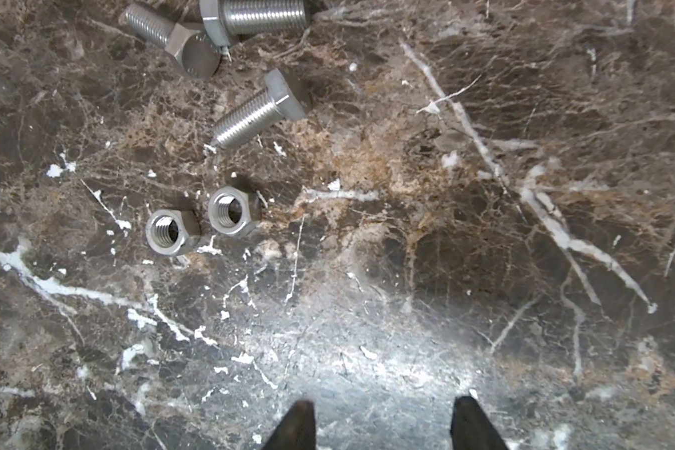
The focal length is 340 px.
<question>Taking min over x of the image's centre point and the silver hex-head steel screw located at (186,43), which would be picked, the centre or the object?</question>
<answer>the object</answer>
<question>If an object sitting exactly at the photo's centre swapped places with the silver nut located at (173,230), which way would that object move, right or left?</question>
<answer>left</answer>
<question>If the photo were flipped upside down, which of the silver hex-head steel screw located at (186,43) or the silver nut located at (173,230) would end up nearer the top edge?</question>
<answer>the silver nut</answer>
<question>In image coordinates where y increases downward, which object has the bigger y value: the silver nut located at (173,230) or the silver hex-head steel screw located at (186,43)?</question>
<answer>the silver nut</answer>
